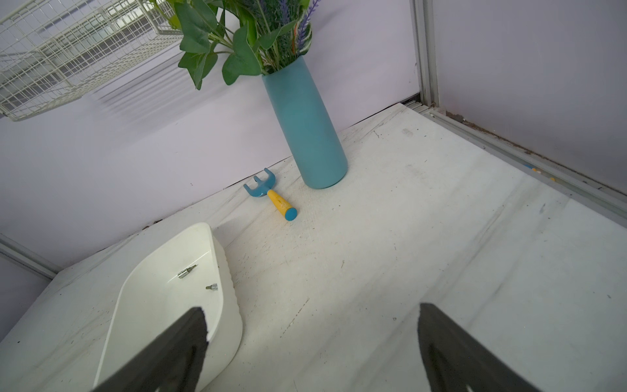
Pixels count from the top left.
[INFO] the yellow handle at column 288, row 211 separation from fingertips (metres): 0.311
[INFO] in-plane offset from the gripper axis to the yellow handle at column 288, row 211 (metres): 0.042 to the left, 0.123 down
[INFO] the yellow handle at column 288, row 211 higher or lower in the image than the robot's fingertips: higher
